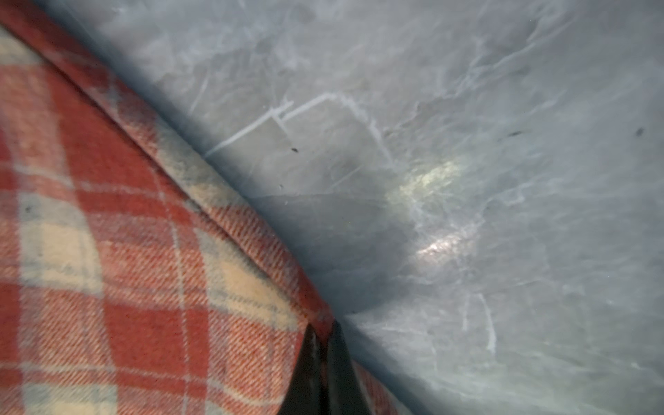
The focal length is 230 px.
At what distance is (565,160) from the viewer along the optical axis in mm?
79

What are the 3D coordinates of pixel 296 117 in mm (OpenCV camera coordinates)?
(-10, -29, 87)

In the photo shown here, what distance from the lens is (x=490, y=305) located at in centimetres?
9.4

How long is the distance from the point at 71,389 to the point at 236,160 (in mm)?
148

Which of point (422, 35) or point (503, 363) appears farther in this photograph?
point (503, 363)

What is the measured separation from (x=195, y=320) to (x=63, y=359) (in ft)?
0.254

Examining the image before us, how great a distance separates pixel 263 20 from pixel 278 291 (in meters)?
0.097

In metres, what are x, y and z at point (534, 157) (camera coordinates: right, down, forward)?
(0.072, -0.014, 0.080)

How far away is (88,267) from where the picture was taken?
0.102 m

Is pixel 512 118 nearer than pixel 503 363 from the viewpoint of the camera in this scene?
Yes

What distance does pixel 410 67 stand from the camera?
7.8 cm

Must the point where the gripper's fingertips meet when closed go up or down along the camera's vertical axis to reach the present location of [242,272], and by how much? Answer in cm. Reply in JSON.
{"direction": "up", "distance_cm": 2.2}

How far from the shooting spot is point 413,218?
3.56 inches

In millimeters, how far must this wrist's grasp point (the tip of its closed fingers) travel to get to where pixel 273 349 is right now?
28

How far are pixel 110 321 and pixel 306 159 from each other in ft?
0.384

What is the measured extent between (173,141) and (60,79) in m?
0.045

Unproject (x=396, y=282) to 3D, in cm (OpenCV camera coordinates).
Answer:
(3.0, 3.2, 9.8)

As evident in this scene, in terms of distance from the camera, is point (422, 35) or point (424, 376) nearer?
point (422, 35)

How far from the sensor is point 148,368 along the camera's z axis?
0.378ft

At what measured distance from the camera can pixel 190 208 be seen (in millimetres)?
94

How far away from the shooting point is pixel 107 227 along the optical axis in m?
0.096

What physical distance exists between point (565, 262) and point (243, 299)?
0.127 m

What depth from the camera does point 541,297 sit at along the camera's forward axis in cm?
9.1

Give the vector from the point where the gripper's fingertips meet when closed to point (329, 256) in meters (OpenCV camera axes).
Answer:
(0.003, -0.028, 0.005)

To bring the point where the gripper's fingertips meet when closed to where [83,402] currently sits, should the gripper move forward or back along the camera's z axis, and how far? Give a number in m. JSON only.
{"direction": "forward", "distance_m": 0.030}
